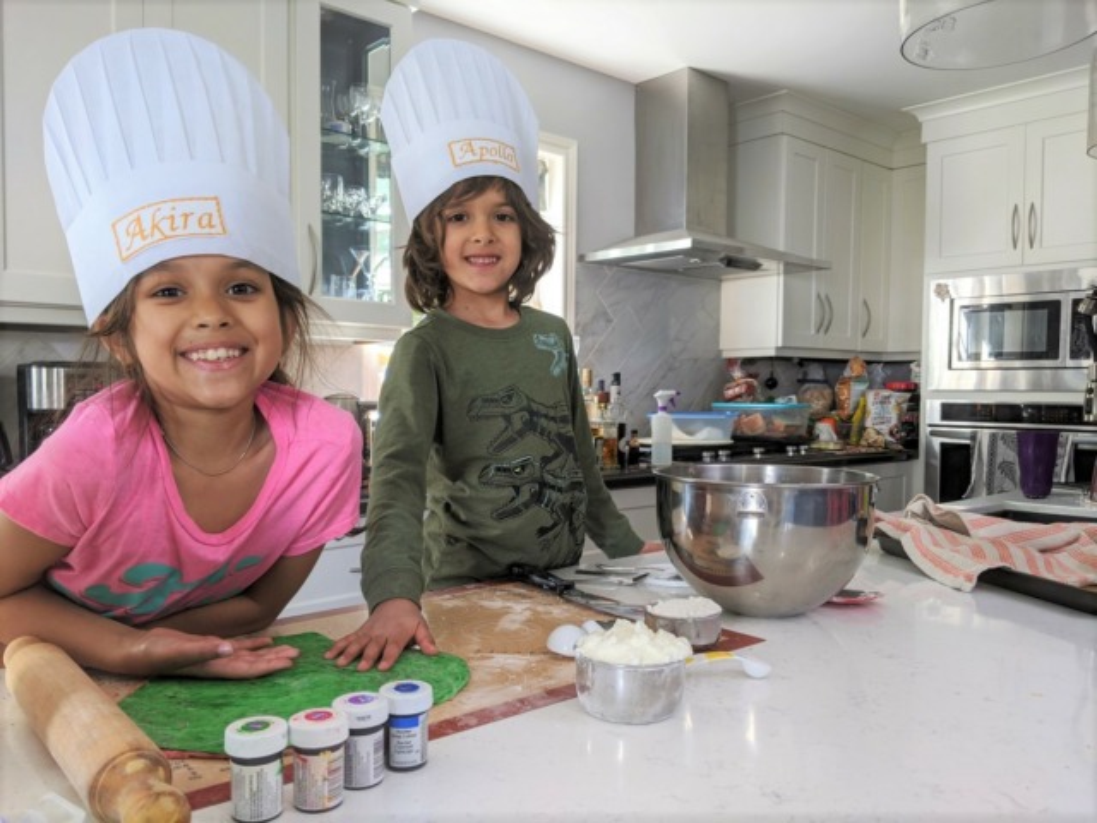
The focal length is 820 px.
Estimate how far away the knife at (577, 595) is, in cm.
100.5
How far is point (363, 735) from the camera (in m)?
0.533
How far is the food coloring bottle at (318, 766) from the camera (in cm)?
50.7
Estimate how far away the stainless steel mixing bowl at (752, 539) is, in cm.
87.7
